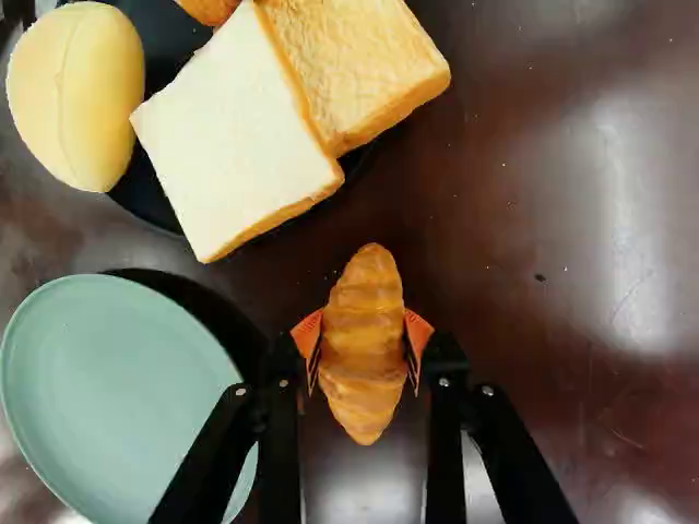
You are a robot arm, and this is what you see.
Q1. Work out how far the dark plate seen at (146, 210) is from the camera's viewpoint.
A: 32.0 centimetres
B: 19.4 centimetres
A1. B

Q2. Depth estimate for the yellow roll seen at (75, 93), please.
A: 1.9 centimetres
B: 3.8 centimetres
C: 7.3 centimetres
D: 14.3 centimetres
A2. D

Q3. Based on this photo, what's the distance between the croissant seen at (366, 338) and the yellow roll seen at (75, 93)?
A: 10.8 centimetres
B: 22.3 centimetres
A3. B

